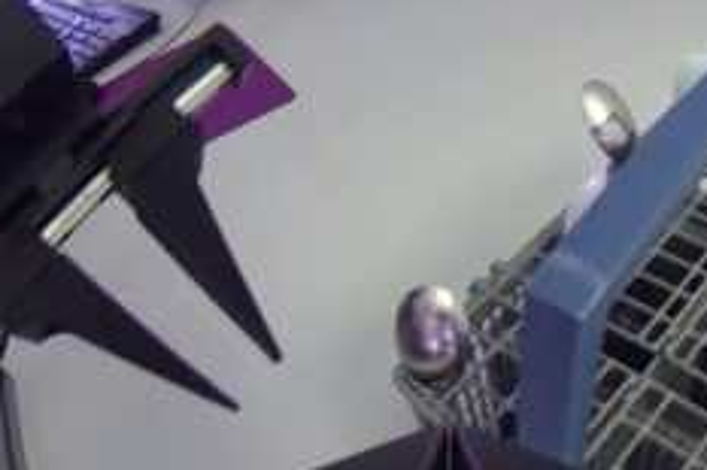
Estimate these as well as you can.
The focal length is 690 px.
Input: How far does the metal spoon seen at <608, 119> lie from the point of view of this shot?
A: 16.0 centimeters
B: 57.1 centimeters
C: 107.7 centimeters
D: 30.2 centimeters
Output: D: 30.2 centimeters
